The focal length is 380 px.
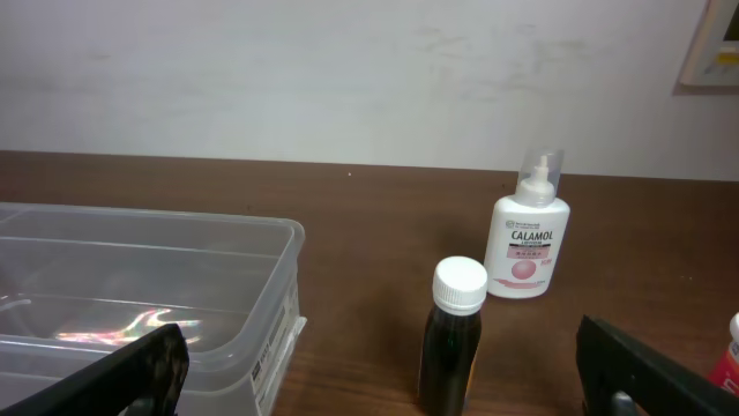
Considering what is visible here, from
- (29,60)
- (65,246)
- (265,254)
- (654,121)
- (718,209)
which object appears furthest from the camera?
(29,60)

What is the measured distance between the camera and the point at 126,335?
0.312m

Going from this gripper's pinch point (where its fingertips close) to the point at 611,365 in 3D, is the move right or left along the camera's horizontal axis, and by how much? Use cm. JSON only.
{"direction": "right", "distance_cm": 5.0}

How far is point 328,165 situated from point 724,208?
569 mm

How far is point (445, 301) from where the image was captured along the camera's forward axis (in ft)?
0.675

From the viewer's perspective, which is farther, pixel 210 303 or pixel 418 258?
pixel 418 258

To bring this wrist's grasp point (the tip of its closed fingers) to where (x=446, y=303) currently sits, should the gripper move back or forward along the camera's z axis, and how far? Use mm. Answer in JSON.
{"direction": "forward", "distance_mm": 111}

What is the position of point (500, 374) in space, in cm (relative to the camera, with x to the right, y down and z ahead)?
(10.0, 12.5, 27.7)

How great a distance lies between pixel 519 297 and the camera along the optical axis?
0.343m

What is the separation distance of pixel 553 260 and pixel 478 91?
33.3cm

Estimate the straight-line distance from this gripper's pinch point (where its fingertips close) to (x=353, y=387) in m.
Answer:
0.200

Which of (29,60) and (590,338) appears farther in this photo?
(29,60)

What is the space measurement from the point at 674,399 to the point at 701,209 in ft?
1.942

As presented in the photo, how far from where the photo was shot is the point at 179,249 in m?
0.310

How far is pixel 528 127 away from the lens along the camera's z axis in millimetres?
592

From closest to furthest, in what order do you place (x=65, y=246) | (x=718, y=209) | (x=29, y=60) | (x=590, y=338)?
(x=590, y=338) → (x=65, y=246) → (x=718, y=209) → (x=29, y=60)

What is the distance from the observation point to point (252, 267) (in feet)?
1.011

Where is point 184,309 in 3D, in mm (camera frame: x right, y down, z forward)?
(-167, 94, 341)

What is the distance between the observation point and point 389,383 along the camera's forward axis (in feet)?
0.896

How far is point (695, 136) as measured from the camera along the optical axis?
565 mm

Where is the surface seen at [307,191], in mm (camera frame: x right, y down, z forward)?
(-86, -23, 553)

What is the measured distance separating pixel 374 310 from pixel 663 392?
28.4 cm

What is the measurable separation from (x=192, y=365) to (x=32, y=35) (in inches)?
31.67

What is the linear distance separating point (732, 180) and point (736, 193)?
64 millimetres

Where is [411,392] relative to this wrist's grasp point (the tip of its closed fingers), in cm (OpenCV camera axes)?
(3.3, 9.8, 17.2)

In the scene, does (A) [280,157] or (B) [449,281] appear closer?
(B) [449,281]

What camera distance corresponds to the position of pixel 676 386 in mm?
60
